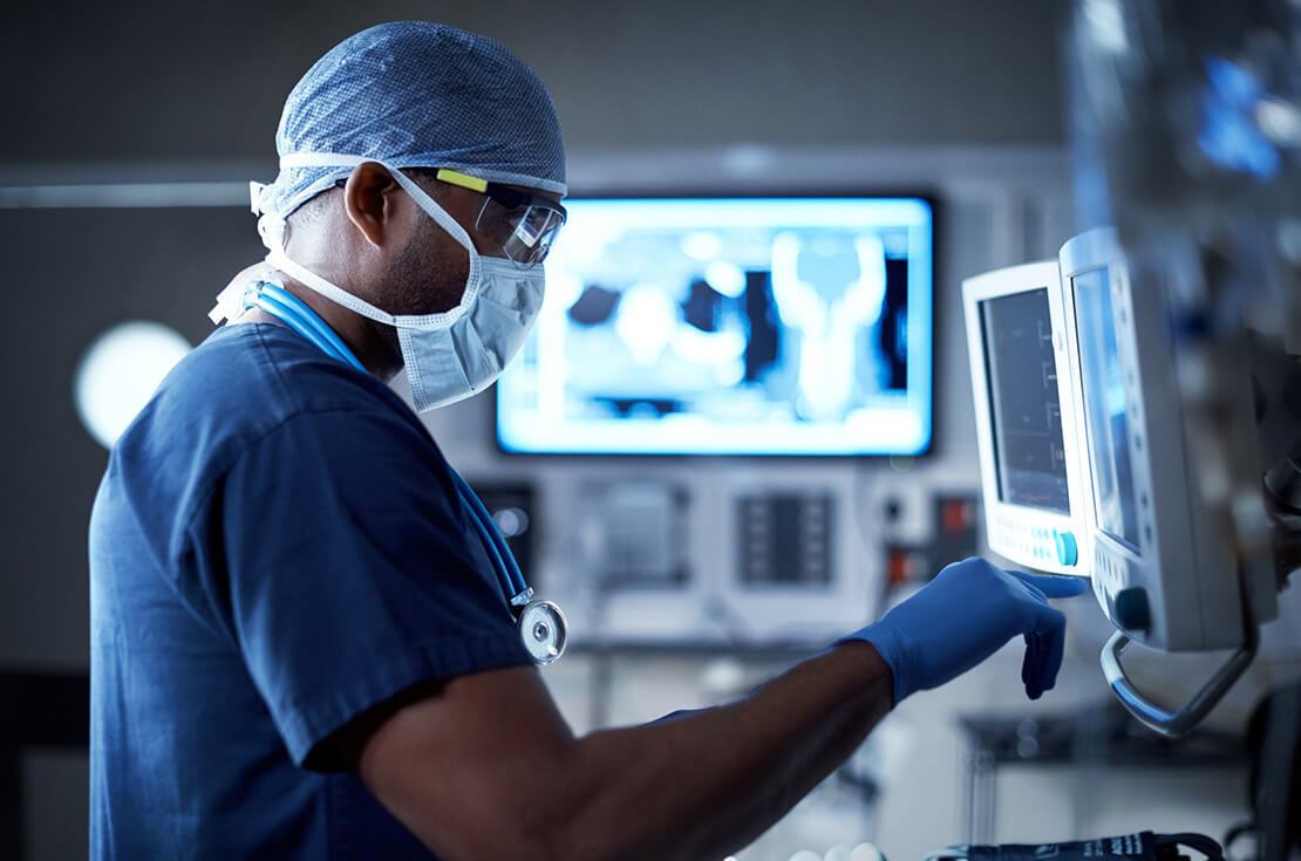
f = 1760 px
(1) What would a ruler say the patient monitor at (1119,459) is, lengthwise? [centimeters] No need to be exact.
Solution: 36
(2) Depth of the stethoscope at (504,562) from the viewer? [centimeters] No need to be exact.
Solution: 149
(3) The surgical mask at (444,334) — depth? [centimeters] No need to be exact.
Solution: 153
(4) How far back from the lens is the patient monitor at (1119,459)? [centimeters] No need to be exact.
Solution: 133
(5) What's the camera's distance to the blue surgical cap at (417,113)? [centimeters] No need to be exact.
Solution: 147
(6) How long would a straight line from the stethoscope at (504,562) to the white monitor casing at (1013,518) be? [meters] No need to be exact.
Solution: 0.52
